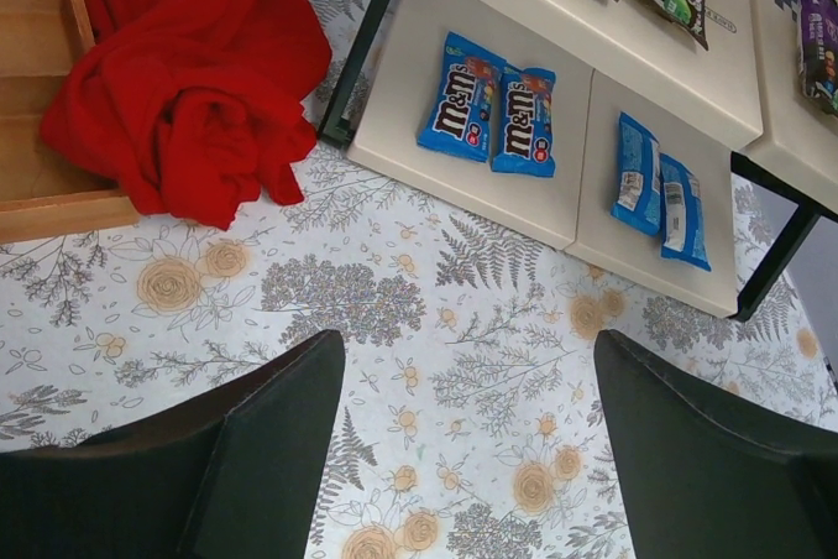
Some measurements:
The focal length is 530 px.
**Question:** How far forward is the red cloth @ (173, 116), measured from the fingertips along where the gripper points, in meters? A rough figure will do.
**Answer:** Approx. 0.18 meters.

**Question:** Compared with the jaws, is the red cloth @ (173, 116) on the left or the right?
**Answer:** Left.

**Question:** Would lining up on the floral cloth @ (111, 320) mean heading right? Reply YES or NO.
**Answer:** NO.

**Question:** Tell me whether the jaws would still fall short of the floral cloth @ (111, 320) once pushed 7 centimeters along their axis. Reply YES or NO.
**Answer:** YES.

